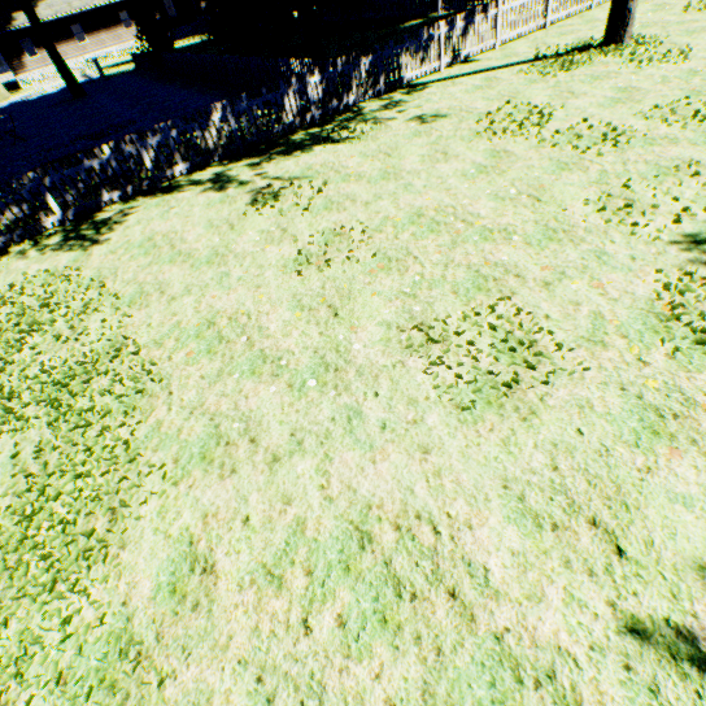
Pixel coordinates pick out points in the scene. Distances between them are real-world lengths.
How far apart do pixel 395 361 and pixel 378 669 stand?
2981mm

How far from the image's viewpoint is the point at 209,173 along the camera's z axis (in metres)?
11.3

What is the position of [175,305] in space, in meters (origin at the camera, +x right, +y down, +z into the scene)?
(-2.89, -0.76, 6.72)

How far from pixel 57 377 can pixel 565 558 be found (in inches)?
260

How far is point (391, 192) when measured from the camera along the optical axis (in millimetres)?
8268

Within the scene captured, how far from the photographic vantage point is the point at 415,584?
3.12 metres

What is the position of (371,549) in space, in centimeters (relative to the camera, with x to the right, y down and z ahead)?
(15, 163, 337)

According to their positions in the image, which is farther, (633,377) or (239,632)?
(633,377)

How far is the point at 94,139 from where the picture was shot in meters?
17.4

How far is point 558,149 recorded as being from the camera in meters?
8.24

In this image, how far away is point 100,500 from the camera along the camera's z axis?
4154 mm

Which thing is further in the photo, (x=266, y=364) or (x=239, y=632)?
(x=266, y=364)

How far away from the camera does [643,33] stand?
13.0 m

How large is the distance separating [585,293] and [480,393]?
6.73ft

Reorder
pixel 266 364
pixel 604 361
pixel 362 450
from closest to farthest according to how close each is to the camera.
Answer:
pixel 362 450 < pixel 604 361 < pixel 266 364

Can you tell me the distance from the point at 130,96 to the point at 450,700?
30742mm

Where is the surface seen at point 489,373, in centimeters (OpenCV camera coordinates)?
(146, 22, 449)

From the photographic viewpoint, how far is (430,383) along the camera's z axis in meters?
4.56

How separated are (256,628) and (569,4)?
21499 mm

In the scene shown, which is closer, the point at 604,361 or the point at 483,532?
the point at 483,532

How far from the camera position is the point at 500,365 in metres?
4.57

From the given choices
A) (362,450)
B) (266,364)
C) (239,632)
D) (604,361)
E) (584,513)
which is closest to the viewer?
(239,632)

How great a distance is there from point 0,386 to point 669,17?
2015cm
